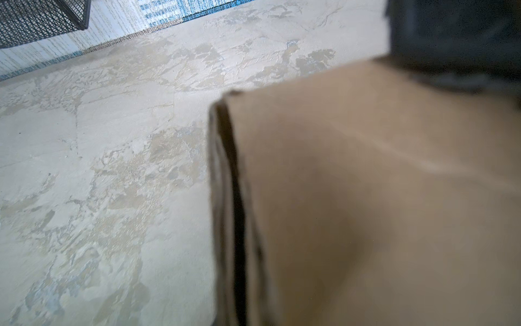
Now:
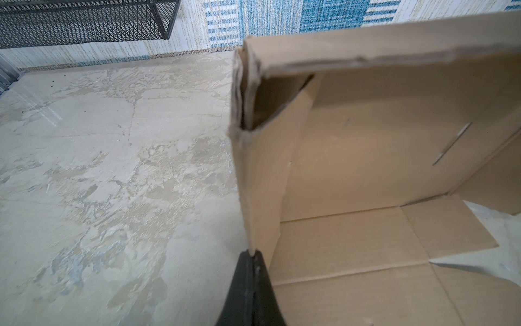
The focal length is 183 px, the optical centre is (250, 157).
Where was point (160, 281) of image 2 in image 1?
[140, 285]
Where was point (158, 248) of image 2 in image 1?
[132, 256]
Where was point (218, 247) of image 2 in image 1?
[193, 239]
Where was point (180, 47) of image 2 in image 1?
[114, 34]
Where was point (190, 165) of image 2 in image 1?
[149, 164]
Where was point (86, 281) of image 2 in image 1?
[66, 307]
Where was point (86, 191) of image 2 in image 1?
[43, 219]
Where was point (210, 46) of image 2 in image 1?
[148, 26]
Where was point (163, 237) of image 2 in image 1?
[135, 243]
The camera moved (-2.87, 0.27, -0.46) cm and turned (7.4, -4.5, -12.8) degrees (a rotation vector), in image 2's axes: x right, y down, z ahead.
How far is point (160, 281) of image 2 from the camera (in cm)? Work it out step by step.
Match in image 1: (140, 285)
Lens distortion: small, but non-square pixels can throw off triangulation
Estimated depth ≈ 16.0 cm
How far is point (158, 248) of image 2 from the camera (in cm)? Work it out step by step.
Match in image 1: (132, 256)
Lens distortion: small, but non-square pixels can throw off triangulation
Estimated depth ≈ 17.5 cm
